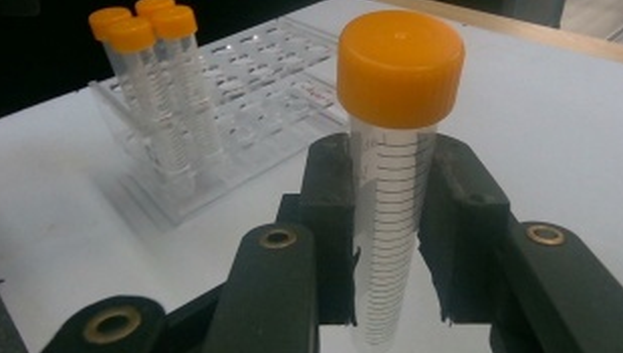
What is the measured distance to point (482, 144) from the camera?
12.58 inches

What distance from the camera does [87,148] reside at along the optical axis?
0.372 metres

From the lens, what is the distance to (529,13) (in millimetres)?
1617

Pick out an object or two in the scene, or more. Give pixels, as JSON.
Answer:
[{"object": "clear plastic tube", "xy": [392, 206]}]

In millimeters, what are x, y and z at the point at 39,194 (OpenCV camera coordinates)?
(-192, 13, 331)

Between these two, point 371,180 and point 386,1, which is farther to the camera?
point 386,1

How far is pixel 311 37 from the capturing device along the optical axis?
32.8cm

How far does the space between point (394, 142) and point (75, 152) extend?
36.3 centimetres

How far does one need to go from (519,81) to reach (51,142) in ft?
1.345

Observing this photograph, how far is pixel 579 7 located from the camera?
7.688 ft

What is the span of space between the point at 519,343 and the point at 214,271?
20.9cm

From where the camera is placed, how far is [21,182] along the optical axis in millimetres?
345

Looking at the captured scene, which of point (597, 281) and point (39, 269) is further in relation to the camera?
point (39, 269)

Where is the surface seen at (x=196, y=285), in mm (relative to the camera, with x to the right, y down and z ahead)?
(-62, 60, 249)

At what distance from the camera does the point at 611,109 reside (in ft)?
1.100

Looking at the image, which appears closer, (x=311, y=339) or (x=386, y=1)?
(x=311, y=339)

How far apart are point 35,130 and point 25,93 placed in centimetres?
52.1

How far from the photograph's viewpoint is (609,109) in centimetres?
33.5
